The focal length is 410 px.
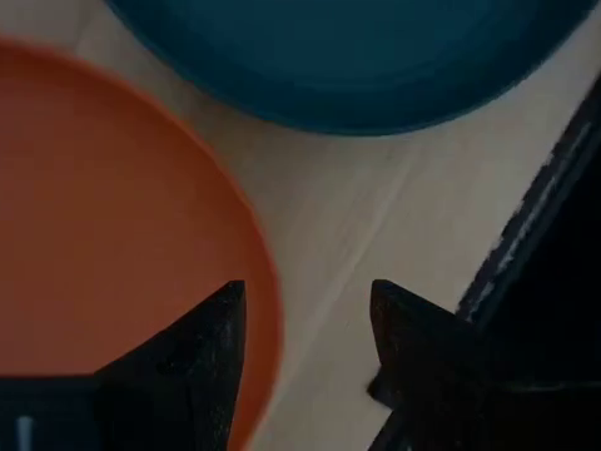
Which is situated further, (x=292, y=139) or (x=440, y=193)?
(x=440, y=193)

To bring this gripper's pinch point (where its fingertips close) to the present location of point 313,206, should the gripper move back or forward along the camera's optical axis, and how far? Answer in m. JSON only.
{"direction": "forward", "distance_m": 0.062}

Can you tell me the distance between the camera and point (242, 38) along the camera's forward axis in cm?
14.7

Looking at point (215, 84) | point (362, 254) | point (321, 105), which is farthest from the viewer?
point (362, 254)

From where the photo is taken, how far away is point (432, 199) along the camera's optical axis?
183mm

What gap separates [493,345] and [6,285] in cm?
16.9

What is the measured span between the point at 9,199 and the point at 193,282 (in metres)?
0.076

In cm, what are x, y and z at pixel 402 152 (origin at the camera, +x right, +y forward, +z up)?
(4.3, 17.4, 3.1)

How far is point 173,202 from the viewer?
0.518 feet

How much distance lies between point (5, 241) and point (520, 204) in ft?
0.721

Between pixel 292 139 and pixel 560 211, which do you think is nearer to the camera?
pixel 292 139

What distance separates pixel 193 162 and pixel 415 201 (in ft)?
0.316

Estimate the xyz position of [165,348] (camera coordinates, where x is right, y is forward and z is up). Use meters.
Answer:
(-0.022, 0.066, -0.020)

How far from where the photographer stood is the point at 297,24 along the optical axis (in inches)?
5.87

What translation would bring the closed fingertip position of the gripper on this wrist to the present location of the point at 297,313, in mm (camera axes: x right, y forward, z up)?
(-5, 73, -20)

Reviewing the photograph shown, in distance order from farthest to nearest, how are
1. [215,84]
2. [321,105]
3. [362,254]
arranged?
1. [362,254]
2. [321,105]
3. [215,84]

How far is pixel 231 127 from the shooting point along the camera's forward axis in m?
0.156

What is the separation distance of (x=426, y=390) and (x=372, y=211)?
10.8 centimetres

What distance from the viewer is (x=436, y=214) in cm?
18.5

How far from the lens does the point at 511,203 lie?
19.2cm

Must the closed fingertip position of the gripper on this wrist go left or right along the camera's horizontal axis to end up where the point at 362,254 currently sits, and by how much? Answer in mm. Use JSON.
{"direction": "right", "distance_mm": 24}

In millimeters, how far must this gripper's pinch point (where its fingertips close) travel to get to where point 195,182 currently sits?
76

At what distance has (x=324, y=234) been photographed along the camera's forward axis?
0.176m

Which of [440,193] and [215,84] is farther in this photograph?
[440,193]

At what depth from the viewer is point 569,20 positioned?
0.152 meters

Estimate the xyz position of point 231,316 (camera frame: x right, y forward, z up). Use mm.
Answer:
(-14, 83, -19)

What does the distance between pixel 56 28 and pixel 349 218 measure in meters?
0.130
